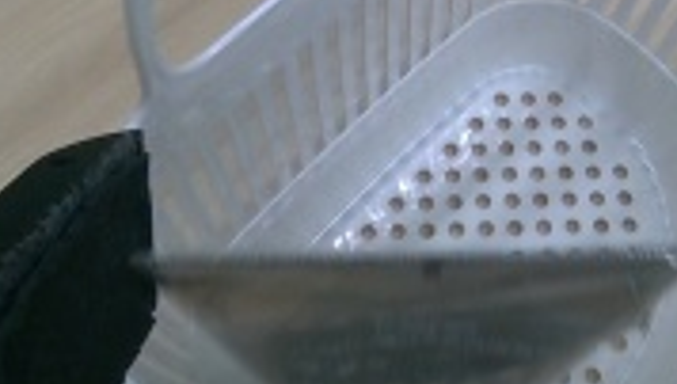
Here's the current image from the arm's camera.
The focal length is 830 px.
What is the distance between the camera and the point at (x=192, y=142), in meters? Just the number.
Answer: 0.163
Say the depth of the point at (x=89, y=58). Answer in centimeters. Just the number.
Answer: 27.1
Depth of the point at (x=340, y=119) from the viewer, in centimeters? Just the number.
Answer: 21.4
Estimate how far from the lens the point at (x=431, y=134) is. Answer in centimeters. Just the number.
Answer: 25.0
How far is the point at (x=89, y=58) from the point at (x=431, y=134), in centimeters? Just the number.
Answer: 11.4
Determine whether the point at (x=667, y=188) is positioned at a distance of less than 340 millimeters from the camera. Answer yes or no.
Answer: Yes
